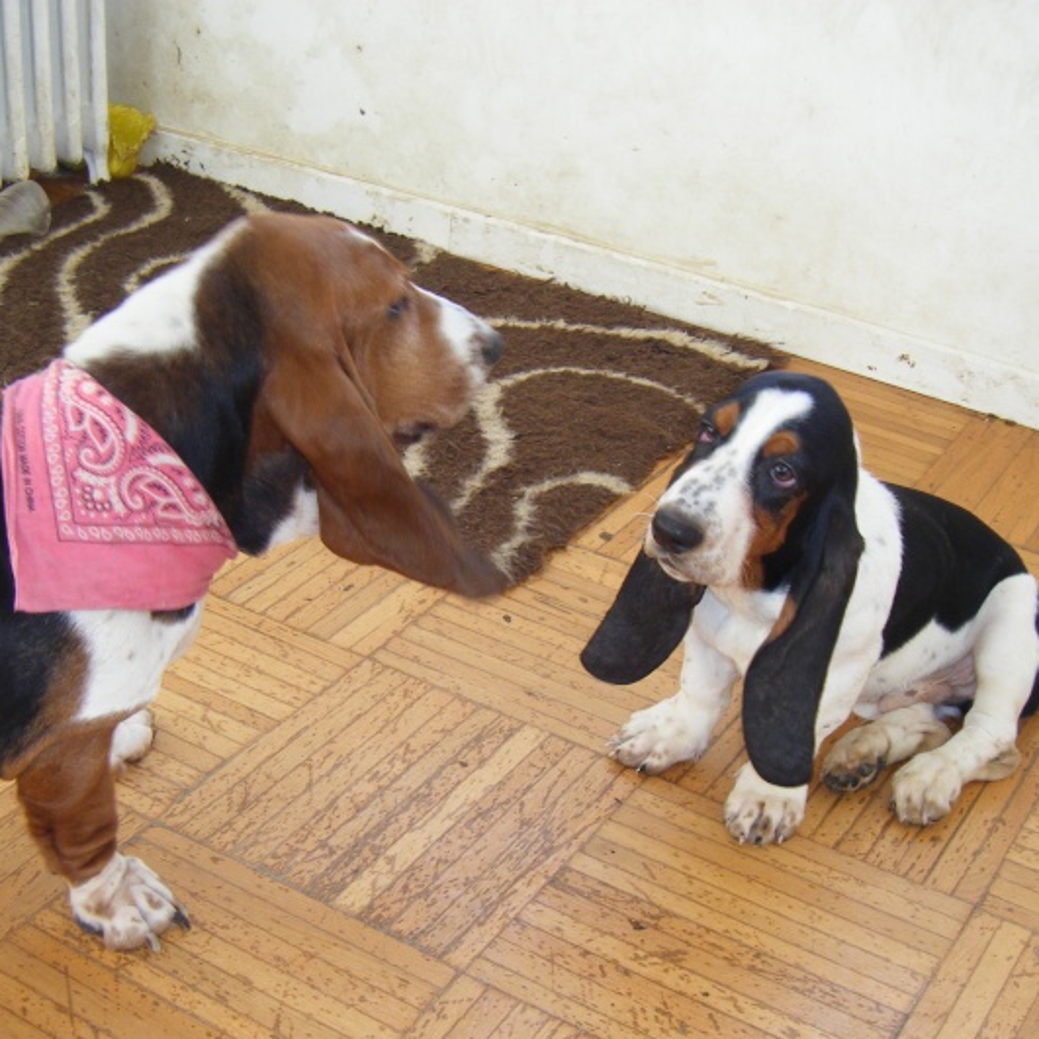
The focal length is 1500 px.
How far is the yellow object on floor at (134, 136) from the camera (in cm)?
463.3
